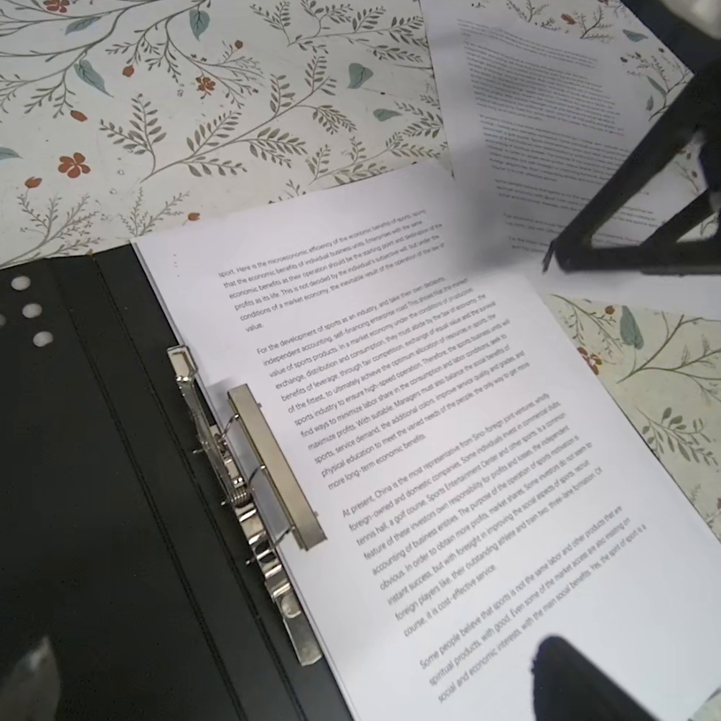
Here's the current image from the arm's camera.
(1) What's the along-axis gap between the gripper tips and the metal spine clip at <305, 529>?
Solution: It's 8.3 cm.
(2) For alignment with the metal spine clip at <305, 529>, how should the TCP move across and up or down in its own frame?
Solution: Move the gripper 0.6 cm to the right and 4.0 cm down.
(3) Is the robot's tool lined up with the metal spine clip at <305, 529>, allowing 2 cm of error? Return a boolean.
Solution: false
